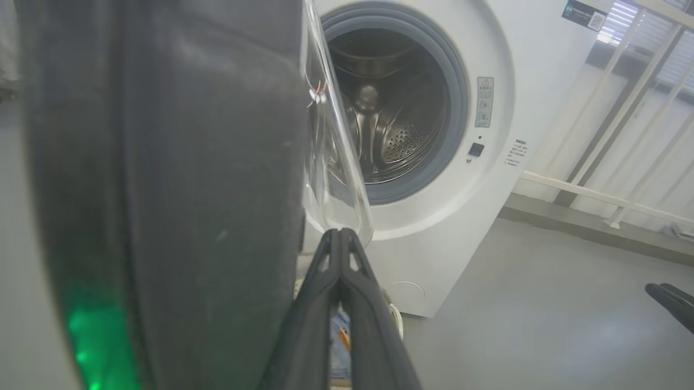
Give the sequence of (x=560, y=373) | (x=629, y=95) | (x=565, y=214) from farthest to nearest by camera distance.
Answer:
(x=565, y=214)
(x=629, y=95)
(x=560, y=373)

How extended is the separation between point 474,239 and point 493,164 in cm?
16.0

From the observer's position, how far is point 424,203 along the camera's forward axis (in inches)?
20.57

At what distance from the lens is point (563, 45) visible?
0.368 metres

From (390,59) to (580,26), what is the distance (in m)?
0.269

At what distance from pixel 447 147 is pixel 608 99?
1265 millimetres

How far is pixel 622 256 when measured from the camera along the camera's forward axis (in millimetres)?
1218

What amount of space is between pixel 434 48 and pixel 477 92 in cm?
10.0

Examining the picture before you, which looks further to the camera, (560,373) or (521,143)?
(560,373)

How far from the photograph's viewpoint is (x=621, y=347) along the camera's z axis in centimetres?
72.5

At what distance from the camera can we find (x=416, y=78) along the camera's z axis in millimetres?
430

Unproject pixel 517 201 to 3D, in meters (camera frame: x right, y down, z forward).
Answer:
(0.884, 0.061, 1.370)

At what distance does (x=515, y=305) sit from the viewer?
787 millimetres

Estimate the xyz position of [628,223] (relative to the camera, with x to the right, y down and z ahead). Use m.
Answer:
(1.442, 0.176, 1.305)

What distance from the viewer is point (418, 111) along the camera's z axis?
1.516ft

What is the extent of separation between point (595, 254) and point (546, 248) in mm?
280

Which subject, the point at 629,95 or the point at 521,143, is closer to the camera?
the point at 521,143

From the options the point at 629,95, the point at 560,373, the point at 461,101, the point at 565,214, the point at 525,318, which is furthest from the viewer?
the point at 565,214

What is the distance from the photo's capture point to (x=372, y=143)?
0.511m

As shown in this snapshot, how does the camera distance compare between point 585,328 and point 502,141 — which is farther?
point 585,328

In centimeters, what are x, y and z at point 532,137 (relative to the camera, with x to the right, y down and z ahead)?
(30.6, -8.6, 43.4)

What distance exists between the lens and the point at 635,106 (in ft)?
3.621
